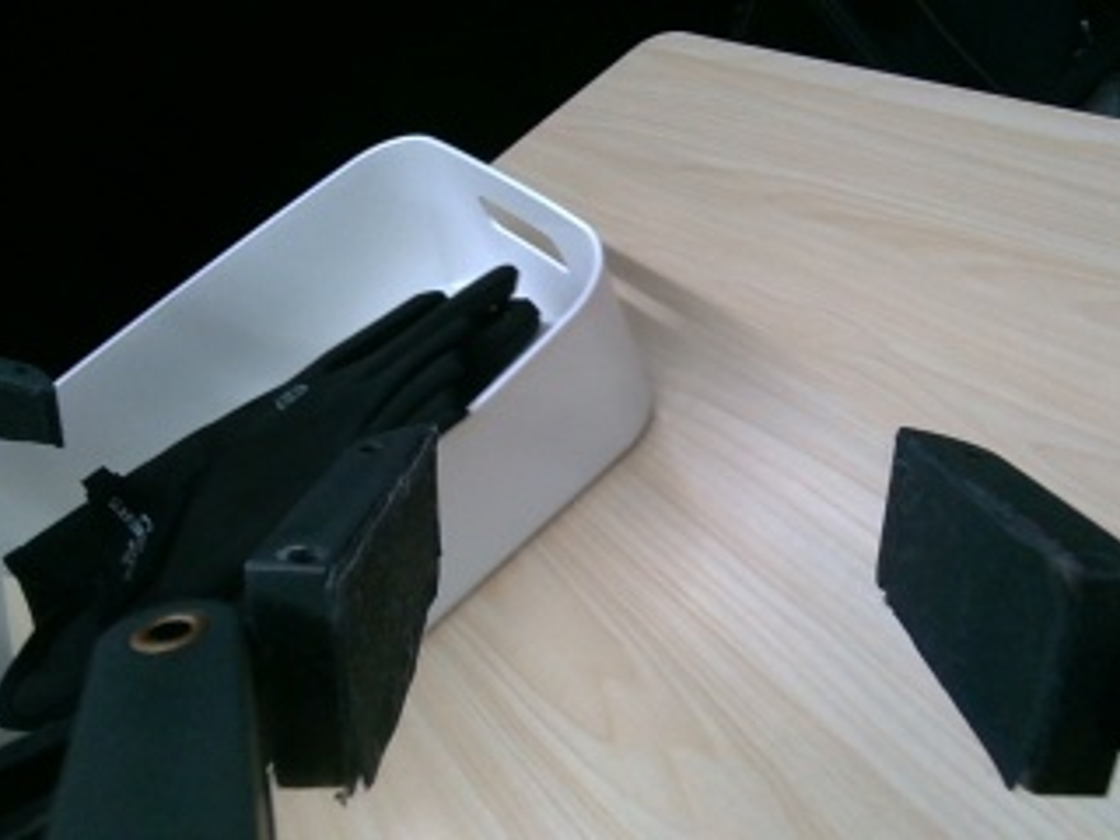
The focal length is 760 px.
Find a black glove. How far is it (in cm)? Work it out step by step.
Position in the image: (169, 526)
Edges: (36, 626), (513, 282)
Apparent size = sqrt((513 - 36)**2 + (626 - 282)**2) = 588 px
Physical size ~ 21.2 cm
Depth = focal length * physical size / apparent size = 760 * 21.2 / 588 = 27.4 cm
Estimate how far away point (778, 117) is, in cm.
45.1
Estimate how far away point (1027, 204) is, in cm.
34.8
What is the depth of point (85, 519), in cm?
28.5
